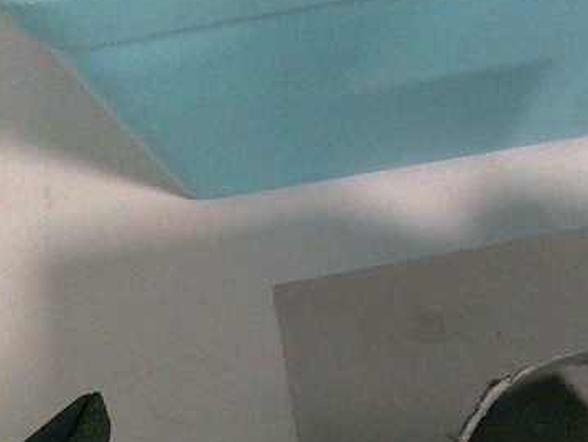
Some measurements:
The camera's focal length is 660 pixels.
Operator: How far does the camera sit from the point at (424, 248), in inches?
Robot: 7.3 inches.
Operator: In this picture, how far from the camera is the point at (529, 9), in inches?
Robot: 4.7 inches.
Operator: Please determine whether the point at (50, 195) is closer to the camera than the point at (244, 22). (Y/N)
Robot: N.
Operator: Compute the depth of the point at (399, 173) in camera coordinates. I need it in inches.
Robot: 7.7 inches.
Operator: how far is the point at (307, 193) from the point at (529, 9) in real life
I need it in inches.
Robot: 3.6 inches.
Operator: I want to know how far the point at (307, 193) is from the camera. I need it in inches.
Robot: 7.7 inches.
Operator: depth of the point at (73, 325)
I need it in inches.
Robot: 7.4 inches.
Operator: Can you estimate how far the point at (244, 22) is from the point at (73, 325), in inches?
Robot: 4.5 inches.
